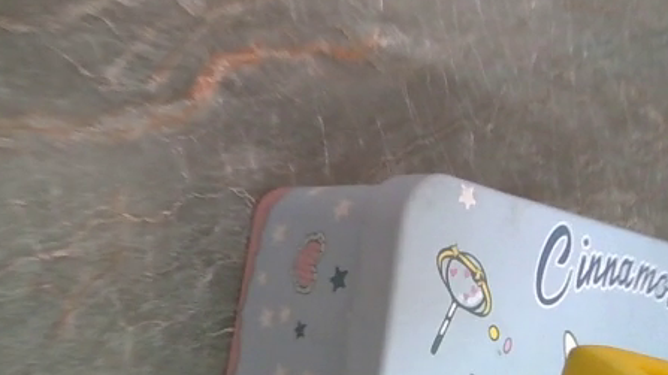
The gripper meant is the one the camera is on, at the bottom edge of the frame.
TCP advance needed to reach the cartoon-printed tin at <413, 314>: 36 mm
the cartoon-printed tin at <413, 314> left-right relation to gripper: Right
